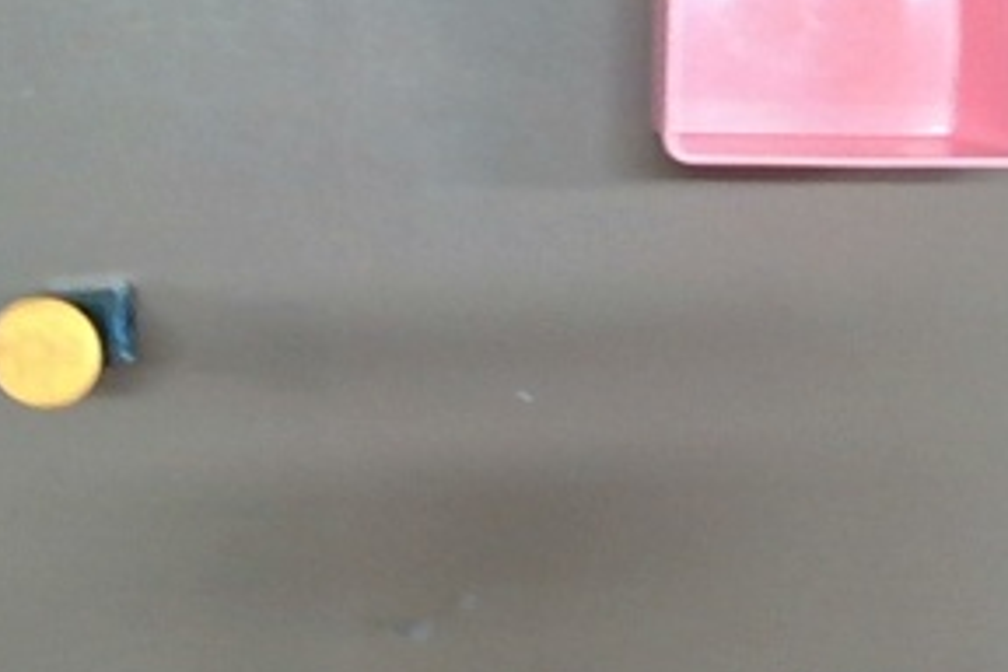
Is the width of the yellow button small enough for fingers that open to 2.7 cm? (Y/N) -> N
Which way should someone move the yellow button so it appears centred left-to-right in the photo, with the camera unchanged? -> right
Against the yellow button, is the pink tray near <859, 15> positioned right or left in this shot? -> right
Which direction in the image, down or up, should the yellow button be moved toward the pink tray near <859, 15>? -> up
